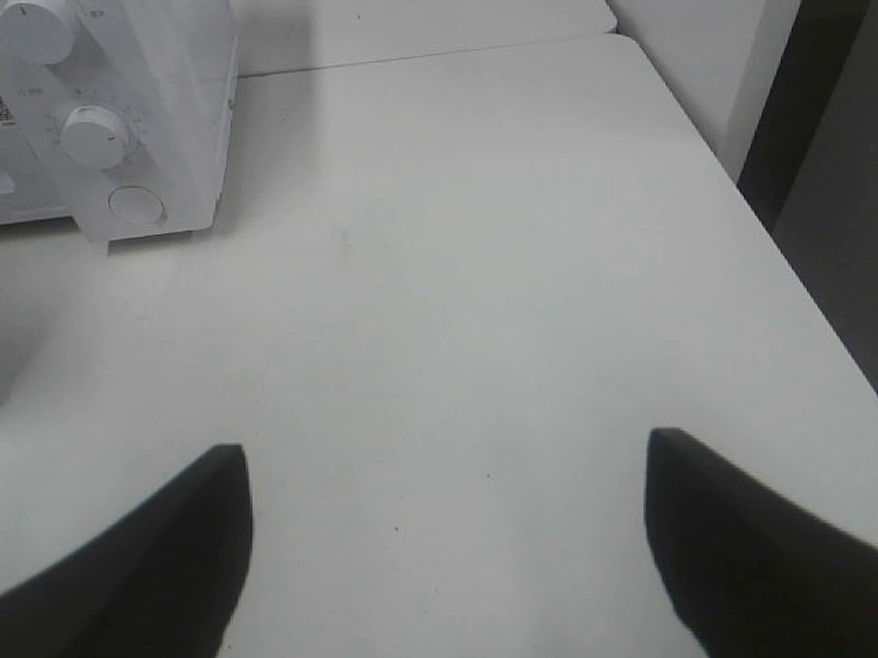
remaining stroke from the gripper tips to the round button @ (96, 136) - 34.6 cm
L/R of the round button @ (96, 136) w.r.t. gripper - left
